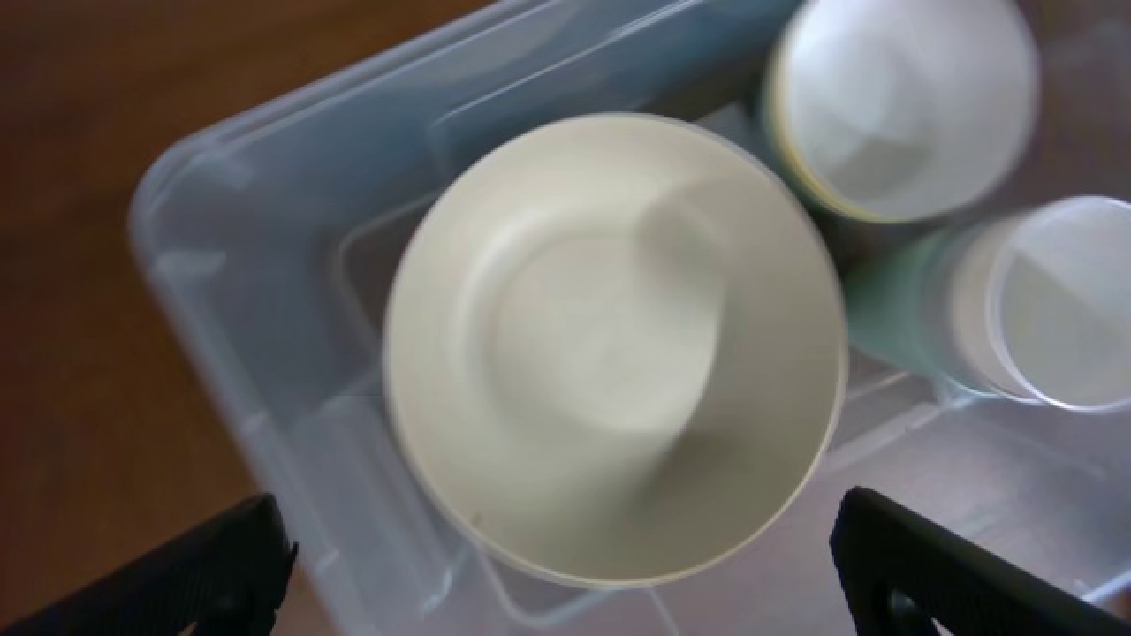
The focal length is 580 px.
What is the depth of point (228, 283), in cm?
19.9
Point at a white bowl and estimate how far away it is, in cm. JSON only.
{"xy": [619, 338], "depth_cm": 29.6}
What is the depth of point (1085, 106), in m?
0.338
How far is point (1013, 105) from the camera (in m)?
0.269
